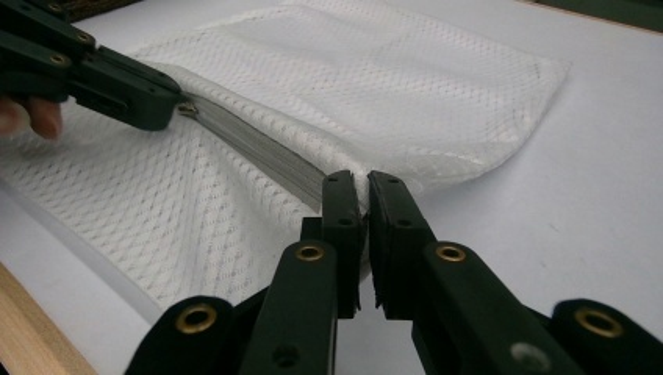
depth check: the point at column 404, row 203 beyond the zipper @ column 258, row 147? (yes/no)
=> No
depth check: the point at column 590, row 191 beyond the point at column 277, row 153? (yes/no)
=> Yes
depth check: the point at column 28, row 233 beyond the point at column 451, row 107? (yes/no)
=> No
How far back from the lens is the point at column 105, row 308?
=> The distance from the camera to the point at column 105, row 308 is 147 mm.
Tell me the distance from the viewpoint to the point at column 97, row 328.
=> The distance between the lens and the point at column 97, row 328 is 142 mm.
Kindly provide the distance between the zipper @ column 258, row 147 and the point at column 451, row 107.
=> The 3D distance between the zipper @ column 258, row 147 and the point at column 451, row 107 comes to 154 mm.
